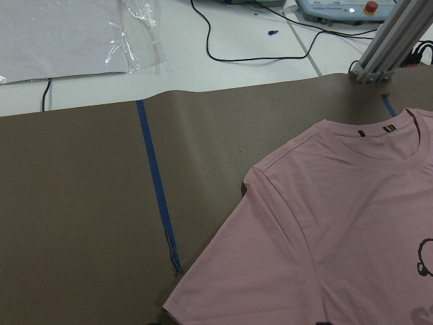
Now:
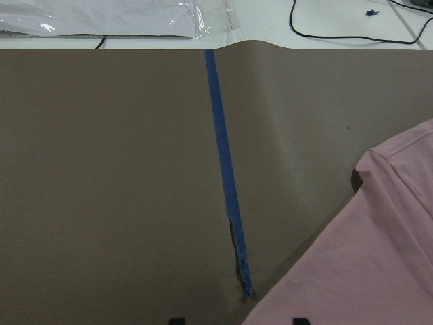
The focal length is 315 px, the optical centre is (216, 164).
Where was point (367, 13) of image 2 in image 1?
[268, 33]
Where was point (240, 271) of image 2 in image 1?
[172, 259]
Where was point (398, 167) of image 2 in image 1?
[270, 176]
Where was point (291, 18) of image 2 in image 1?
[207, 44]
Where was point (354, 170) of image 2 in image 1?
[242, 182]
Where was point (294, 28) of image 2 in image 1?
[210, 54]
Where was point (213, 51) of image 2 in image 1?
[142, 101]
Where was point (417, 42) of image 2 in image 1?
[308, 56]
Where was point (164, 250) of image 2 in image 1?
[124, 254]
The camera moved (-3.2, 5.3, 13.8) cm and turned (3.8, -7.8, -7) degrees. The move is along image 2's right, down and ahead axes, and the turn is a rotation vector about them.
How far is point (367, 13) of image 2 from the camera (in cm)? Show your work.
Match in image 1: (268, 33)
Lens distortion: small
With the camera's turn undone = (268, 33) rotated by (-3.8, 7.8, 7) degrees = (326, 63)
Parallax in y = 63 - 13 = 50 px
Pixels from centre = 63 - 164 = -101 px
Depth = (focal length * move down - pixels from centre * move ahead) / parallax = (315 * 5.3 - (-101) * 13.8) / 50 = (1669.5 - (-1393.8)) / 50 = 3063.3 / 50 = 61.3 cm
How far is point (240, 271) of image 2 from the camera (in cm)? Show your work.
Match in image 1: (172, 259)
Lens distortion: small
With the camera's turn undone = (172, 259) rotated by (-3.8, 7.8, 7) degrees = (202, 277)
Parallax in x = 202 - 240 = -38 px
Pixels from centre = 202 - 216 = -14 px
Depth = (focal length * move right - pixels from centre * move ahead) / parallax = (315 * (-3.2) - (-14) * 13.8) / (-38) = (-1008 - (-193.2)) / (-38) = -814.8 / (-38) = 21.4 cm
